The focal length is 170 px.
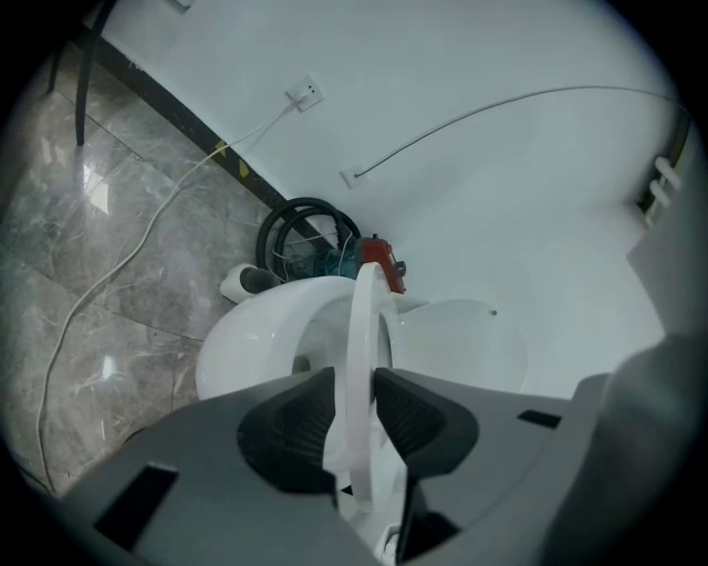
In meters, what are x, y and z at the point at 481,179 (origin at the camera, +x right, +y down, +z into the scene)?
(0.570, -0.471, 0.564)

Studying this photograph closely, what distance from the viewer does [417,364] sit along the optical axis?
44.7 centimetres

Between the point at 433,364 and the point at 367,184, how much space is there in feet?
2.29

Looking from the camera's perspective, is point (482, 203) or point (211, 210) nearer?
point (211, 210)

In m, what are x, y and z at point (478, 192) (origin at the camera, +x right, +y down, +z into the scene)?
(0.592, -0.439, 0.627)

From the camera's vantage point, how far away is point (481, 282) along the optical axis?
0.76 metres

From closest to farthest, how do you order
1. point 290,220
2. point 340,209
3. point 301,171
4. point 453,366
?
point 453,366 → point 301,171 → point 290,220 → point 340,209

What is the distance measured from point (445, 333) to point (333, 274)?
459mm

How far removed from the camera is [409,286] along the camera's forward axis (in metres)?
0.94

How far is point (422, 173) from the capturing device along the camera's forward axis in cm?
57.5

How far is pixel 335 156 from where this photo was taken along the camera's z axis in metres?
0.52

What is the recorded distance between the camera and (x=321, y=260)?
2.441 ft

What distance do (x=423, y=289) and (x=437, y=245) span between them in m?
0.29

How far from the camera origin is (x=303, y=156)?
19.73 inches

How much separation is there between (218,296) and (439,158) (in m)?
0.91

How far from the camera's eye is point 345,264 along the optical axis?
0.65m

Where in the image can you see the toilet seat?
(365, 333)

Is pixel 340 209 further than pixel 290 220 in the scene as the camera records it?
Yes
